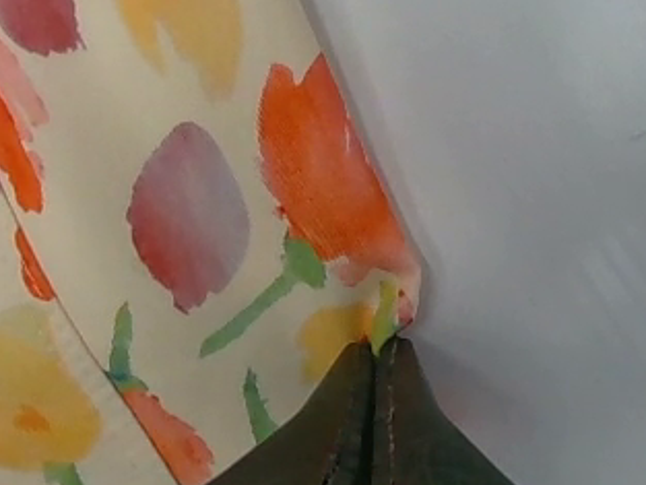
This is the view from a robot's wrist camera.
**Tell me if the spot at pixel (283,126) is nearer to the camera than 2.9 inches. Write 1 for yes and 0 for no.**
0

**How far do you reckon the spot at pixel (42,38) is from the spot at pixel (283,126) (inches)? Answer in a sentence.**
A string stretched from the spot at pixel (42,38) to the spot at pixel (283,126) would measure 1.6 inches.

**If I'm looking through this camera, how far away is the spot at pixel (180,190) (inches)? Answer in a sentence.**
The spot at pixel (180,190) is at a depth of 5.6 inches.

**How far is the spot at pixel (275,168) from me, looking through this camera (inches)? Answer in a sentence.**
The distance between the lens and the spot at pixel (275,168) is 5.5 inches.

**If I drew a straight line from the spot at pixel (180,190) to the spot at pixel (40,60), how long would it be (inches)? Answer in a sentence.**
The spot at pixel (180,190) and the spot at pixel (40,60) are 1.2 inches apart.

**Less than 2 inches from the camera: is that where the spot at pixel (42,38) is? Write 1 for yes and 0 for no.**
0

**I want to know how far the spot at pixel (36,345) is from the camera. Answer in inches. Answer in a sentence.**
The spot at pixel (36,345) sits 6.0 inches from the camera.

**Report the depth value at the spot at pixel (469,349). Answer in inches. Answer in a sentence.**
From the lens, the spot at pixel (469,349) is about 5.8 inches away.

